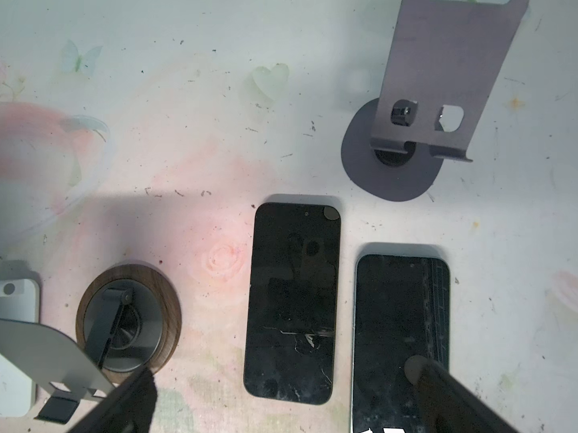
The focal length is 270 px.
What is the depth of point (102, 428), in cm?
6.8
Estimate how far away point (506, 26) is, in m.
0.136
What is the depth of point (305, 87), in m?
0.247
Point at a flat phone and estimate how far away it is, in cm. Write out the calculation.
Position in the image: (289, 304)
Endpoints: (248, 300), (336, 305)
Apparent span = sqrt((336 - 248)^2 + (305 - 300)^2) = 88 px
Actual span: about 7.2 cm
Depth = focal length * actual span / apparent span = 270 * 7.2 / 88 = 22.1 cm
